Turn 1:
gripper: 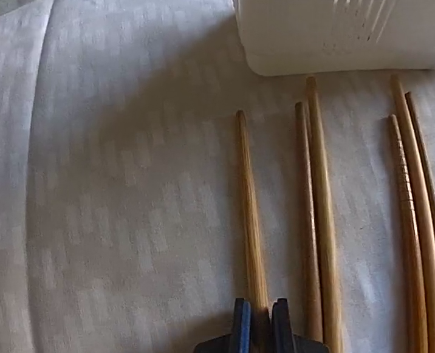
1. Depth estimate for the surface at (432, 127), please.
About 14.6cm.
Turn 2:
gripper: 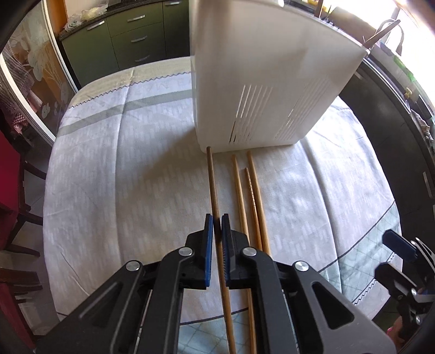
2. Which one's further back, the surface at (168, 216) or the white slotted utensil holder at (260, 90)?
The surface at (168, 216).
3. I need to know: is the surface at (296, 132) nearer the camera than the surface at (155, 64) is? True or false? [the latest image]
True.
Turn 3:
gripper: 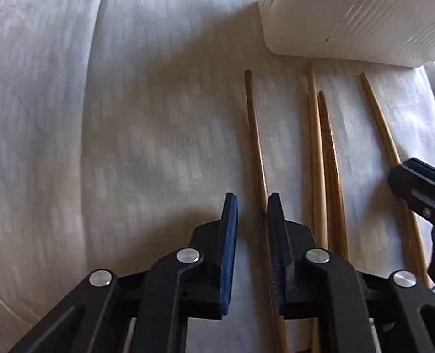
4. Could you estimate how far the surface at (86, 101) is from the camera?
About 13.6cm.
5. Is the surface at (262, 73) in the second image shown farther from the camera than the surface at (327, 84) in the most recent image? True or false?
False.
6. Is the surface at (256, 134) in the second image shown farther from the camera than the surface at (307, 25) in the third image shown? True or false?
True.
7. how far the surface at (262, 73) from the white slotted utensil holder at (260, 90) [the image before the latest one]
About 1.6cm.
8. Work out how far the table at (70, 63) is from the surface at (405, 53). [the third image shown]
About 20.8cm.
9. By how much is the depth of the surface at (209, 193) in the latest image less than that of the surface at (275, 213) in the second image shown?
3.0cm.
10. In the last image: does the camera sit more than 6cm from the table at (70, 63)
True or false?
True.
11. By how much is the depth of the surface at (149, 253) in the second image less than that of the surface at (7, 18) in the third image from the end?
5.5cm.
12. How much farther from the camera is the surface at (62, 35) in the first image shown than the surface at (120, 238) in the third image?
5.2cm.
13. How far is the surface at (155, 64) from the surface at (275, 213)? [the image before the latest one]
About 33.4cm.
